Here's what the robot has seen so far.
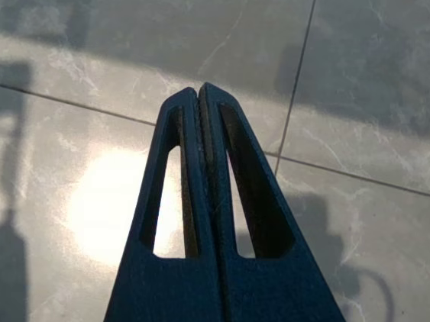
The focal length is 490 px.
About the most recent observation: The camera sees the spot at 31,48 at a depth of 66.3cm.
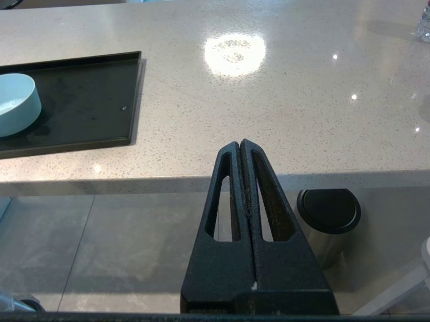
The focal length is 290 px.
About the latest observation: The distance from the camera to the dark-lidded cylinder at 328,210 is 93.4cm.
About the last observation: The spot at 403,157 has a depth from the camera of 38.5cm.
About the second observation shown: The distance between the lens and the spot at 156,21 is 69.2cm.
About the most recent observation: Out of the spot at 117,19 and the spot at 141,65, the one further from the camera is the spot at 117,19.
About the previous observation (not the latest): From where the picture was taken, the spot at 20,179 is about 64.4cm away.
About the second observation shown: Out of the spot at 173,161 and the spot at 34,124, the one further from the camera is the spot at 34,124.
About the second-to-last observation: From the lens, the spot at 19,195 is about 64.2cm away.
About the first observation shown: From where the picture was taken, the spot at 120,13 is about 67.6cm away.
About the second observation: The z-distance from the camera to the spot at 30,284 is 111.9cm.
